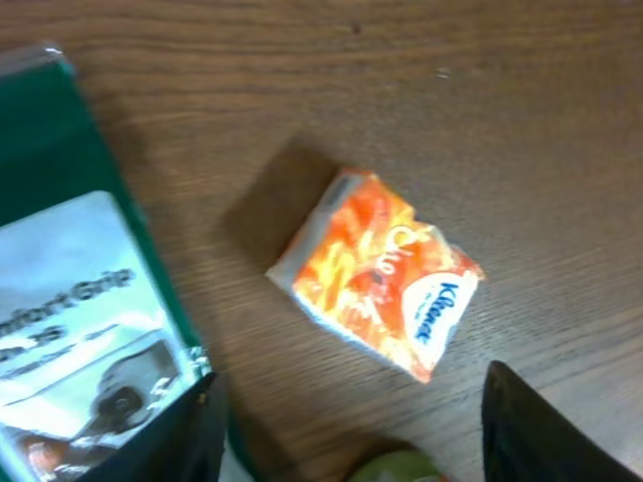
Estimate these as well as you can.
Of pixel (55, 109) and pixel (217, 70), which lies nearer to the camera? pixel (55, 109)
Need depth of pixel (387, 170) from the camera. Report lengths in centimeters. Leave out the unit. 18.4
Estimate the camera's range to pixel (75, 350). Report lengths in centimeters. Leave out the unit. 13.7
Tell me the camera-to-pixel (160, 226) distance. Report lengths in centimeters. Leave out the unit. 15.8
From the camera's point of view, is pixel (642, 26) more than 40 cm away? nope
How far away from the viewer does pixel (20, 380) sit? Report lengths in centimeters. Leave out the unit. 13.3
